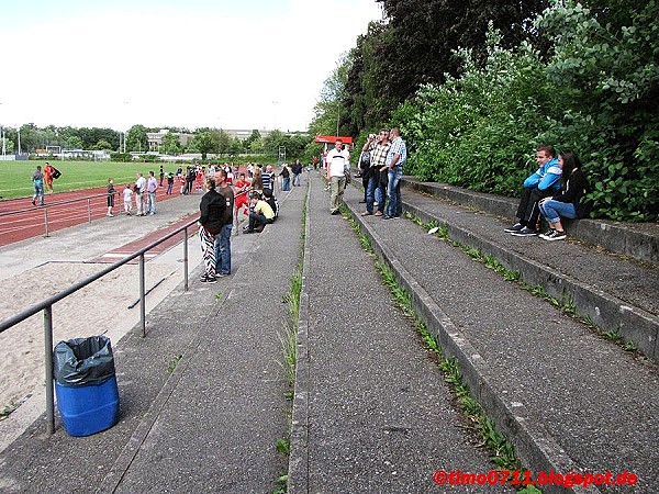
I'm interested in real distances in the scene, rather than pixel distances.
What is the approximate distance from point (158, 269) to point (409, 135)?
506 inches

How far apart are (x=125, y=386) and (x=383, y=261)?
147 inches

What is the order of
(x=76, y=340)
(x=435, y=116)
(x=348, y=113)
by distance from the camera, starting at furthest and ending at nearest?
(x=348, y=113)
(x=435, y=116)
(x=76, y=340)

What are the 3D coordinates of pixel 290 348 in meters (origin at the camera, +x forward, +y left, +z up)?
(5.45, 0.36, -0.93)

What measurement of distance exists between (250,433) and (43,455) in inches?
64.7

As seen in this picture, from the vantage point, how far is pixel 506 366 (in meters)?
3.81

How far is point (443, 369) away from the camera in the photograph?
4.25 meters

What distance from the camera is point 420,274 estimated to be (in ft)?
21.7

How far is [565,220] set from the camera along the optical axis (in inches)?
300

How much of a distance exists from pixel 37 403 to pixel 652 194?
6.76 meters

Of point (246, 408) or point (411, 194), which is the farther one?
point (411, 194)

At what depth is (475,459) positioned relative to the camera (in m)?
3.04

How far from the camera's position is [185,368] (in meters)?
5.39

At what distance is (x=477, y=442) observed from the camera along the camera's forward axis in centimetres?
321

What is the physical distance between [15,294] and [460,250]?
27.8 feet

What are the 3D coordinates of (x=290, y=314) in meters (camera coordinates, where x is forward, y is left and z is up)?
(7.28, 0.48, -0.83)

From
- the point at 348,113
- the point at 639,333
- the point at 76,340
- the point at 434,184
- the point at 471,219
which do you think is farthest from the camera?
the point at 348,113

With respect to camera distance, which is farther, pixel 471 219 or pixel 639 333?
pixel 471 219

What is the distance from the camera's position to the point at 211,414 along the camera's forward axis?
4367 millimetres

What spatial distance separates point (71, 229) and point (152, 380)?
16.9 metres

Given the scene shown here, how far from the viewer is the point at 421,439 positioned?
3268mm

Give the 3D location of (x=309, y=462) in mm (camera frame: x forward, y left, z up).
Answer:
(3070, 105, -1112)

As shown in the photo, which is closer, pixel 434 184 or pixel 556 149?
pixel 556 149
